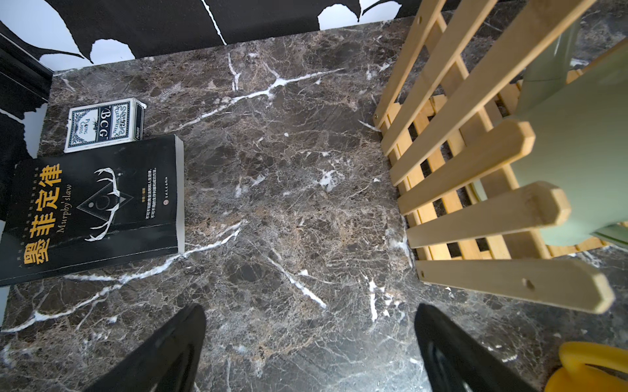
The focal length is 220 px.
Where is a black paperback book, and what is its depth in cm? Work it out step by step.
Location: (96, 203)
Opposite edges: (80, 151), (100, 267)
Size in pixels = sqrt((100 - 80)^2 + (267 - 151)^2) = 118 px
Physical size ≈ 14.9 cm
Distance = focal length * physical size / size in pixels = 220 * 14.9 / 118 = 27.8 cm
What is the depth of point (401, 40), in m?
0.353
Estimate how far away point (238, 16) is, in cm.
33.4
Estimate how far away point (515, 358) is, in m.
0.230
